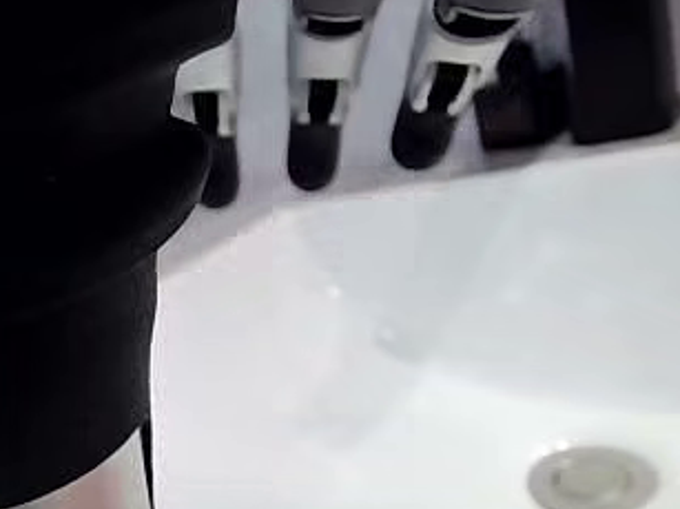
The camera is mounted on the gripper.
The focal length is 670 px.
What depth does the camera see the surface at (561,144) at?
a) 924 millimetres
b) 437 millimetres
b
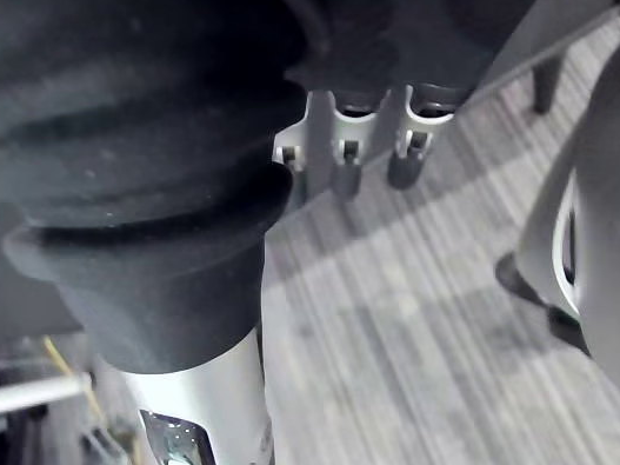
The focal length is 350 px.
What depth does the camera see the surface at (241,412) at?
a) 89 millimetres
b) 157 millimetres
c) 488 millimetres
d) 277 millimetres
a
